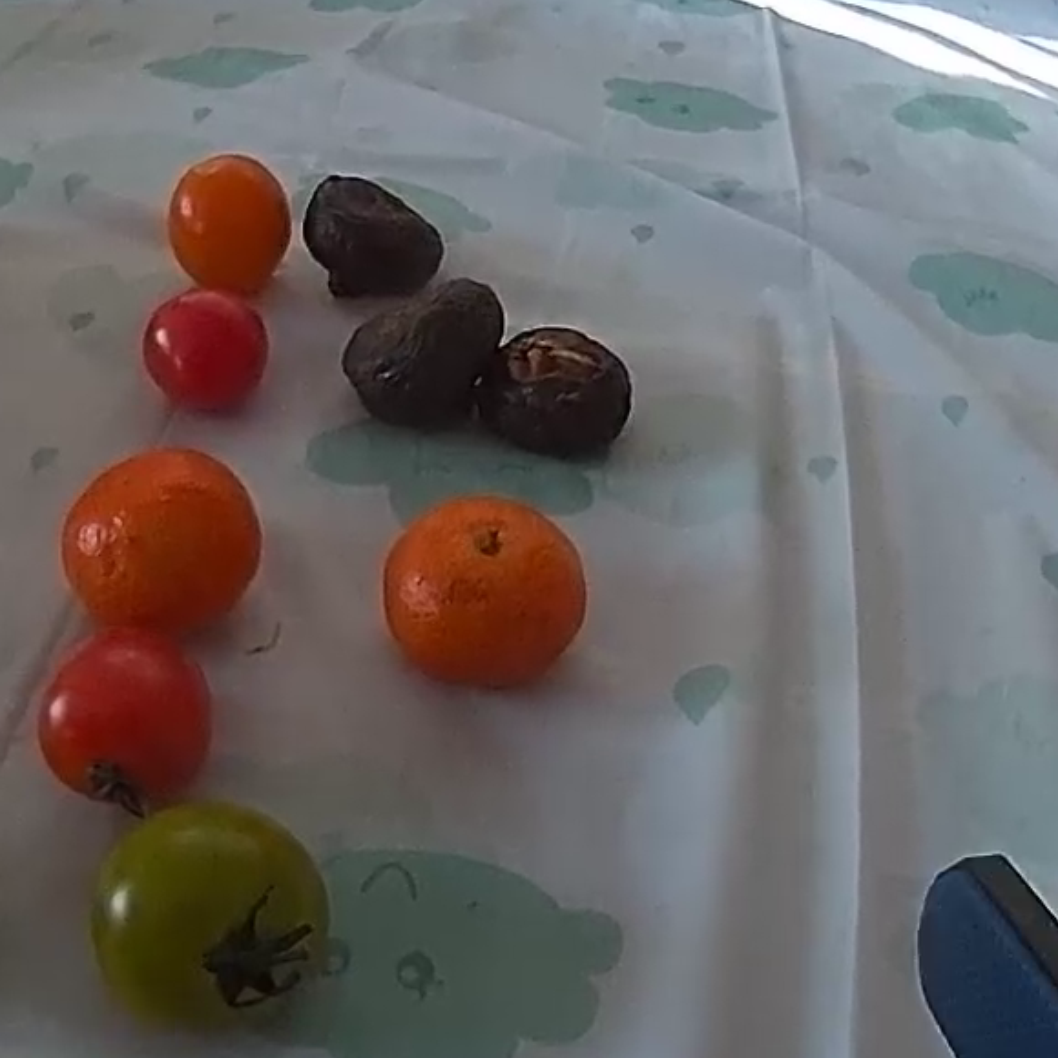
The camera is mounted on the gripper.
**Question:** If a sheet were pulled sideways across the picture so it covered the dark fruit seen at [413, 362] before the glossy red tomato seen at [128, 708], which side would it come from, right or left?
**Answer:** right

**Question:** If the image were rotated 90 degrees counterclockwise, would the dark fruit seen at [413, 362] be above or below the glossy red tomato seen at [128, 708]?
**Answer:** above

